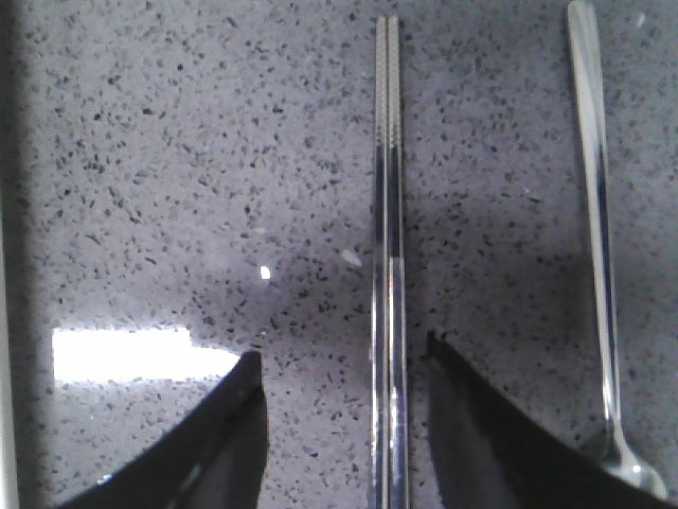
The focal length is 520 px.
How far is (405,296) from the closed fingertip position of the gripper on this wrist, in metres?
0.057

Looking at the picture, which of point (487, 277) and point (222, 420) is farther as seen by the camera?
point (487, 277)

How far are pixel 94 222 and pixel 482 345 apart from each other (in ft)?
0.429

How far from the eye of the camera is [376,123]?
16.4 cm

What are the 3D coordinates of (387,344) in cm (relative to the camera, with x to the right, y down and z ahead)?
(1.7, 3.3, 16.9)

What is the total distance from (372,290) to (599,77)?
9.8 cm

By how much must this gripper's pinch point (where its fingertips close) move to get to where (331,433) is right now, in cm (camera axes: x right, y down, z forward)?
(-0.4, 3.1, 5.5)

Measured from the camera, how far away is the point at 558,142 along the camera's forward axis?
6.62 inches

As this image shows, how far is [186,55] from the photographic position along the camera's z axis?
0.165 m

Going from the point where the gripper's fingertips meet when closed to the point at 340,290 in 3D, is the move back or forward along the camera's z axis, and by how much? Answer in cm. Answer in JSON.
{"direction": "forward", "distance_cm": 5.3}

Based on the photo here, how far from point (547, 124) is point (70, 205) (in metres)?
0.154

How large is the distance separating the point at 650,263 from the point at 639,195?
2.2cm

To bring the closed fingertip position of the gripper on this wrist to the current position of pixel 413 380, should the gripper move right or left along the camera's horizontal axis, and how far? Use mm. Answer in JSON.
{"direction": "right", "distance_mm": 23}

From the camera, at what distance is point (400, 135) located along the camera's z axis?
167mm

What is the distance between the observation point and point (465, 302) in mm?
170

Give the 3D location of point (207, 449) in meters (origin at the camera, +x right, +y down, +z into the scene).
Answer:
(-0.019, 0.030, 0.076)

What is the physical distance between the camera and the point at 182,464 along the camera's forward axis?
0.072 metres

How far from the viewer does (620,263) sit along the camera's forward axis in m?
0.170

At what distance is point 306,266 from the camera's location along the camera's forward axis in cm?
16.9

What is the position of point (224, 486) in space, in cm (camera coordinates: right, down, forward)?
(-1.6, 3.5, 7.6)

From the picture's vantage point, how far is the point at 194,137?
0.166 meters

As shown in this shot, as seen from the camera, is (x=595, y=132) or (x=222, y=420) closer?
(x=222, y=420)

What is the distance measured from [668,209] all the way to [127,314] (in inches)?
6.99

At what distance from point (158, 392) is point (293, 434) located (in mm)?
46
